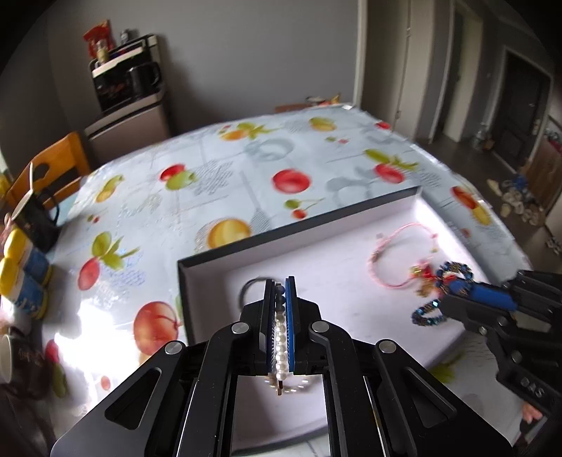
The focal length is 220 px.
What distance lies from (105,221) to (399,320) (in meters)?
0.44

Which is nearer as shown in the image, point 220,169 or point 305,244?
point 305,244

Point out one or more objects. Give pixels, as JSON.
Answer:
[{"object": "pearl strand", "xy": [280, 346]}]

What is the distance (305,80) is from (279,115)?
990 mm

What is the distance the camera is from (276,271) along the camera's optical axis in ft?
0.70

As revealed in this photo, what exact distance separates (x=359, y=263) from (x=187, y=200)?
24.9 centimetres

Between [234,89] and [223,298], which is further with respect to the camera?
[234,89]

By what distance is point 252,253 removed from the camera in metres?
0.21

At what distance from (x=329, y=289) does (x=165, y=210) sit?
0.25 metres

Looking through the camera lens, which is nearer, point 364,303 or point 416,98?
point 364,303

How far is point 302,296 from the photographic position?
19.5 cm

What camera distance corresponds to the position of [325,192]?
11.51 inches

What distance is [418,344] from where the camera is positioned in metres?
0.15

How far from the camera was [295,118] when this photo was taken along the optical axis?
1.550 ft

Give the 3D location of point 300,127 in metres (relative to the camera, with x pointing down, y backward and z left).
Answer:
(-0.231, -0.437, -0.042)

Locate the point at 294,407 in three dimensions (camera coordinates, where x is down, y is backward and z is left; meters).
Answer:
(0.140, -0.131, -0.011)

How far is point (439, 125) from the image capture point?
224.4 centimetres

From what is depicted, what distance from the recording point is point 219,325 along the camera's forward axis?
0.18 meters
